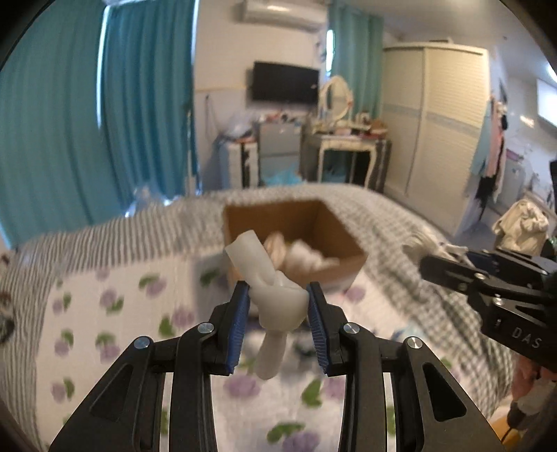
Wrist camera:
Query: The flowered quilt at (115,313): more than 20 centimetres from the lens or not?
Result: yes
Query: Give me the depth of the spot at (307,245). Report lengths in cm.
Result: 50 centimetres.
Query: what depth is the spot at (409,200) at
Report lengths in cm.
Result: I'd estimate 223 centimetres.
